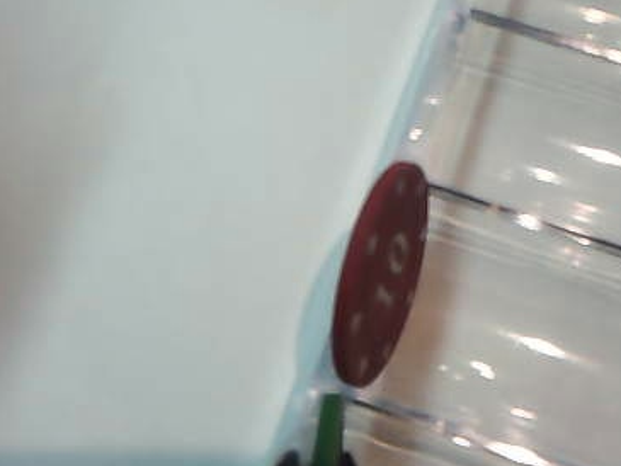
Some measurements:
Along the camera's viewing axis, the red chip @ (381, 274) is 12.3 cm out.
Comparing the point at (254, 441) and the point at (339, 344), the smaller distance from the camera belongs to the point at (339, 344).
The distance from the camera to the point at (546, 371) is 14.4 cm.
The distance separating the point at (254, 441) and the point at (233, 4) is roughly 9.4 cm.
